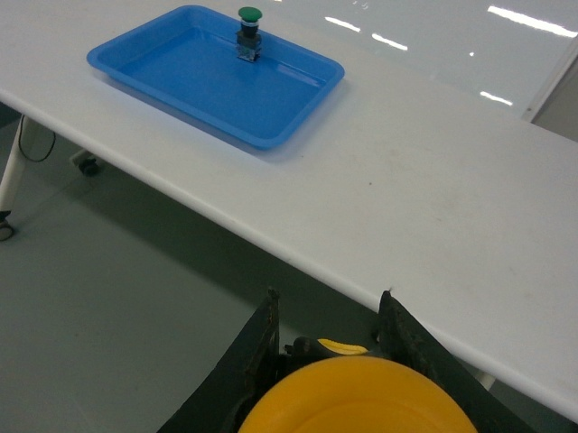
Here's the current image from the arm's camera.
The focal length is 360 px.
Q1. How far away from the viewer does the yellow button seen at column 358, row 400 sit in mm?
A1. approx. 62mm

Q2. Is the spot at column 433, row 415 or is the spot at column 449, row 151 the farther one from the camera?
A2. the spot at column 449, row 151

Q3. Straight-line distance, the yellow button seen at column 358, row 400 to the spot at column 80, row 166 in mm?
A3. approx. 1501mm

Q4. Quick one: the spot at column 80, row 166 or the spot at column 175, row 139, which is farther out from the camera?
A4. the spot at column 80, row 166

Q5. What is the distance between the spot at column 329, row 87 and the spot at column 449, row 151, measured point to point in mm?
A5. approx. 214mm

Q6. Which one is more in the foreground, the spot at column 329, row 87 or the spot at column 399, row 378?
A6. the spot at column 399, row 378

